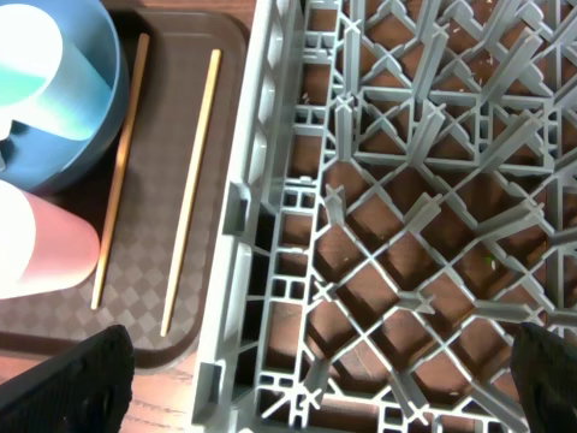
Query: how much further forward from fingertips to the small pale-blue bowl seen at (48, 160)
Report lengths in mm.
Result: About 247 mm.
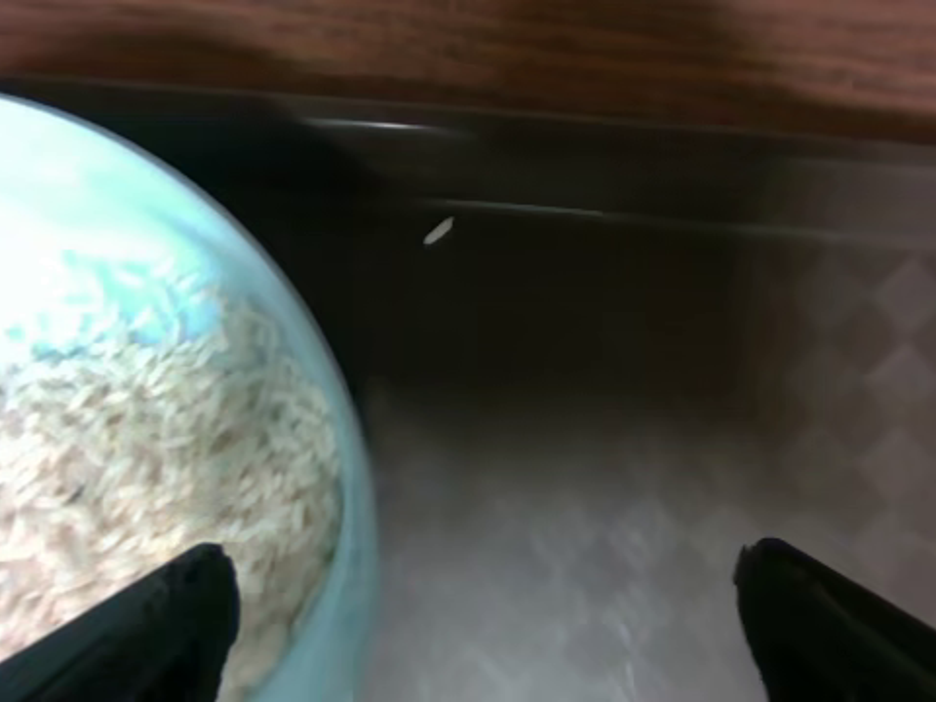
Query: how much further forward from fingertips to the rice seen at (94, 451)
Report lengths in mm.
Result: About 25 mm.
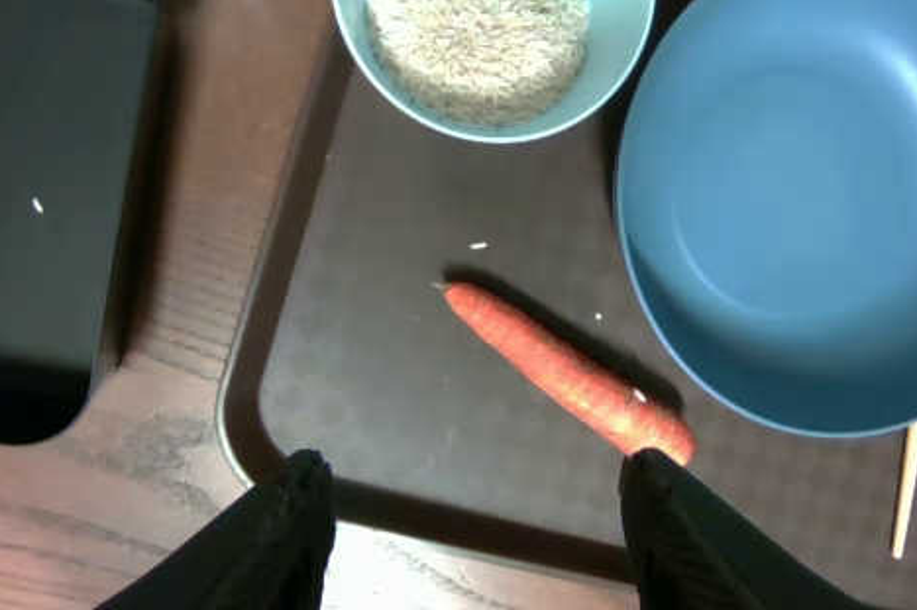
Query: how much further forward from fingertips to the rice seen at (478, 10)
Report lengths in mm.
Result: About 208 mm.
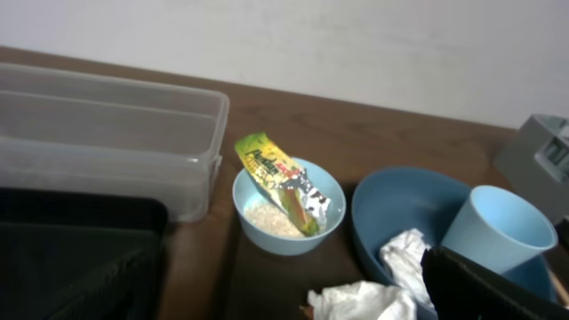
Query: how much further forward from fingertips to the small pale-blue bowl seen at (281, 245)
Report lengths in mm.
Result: About 137 mm.
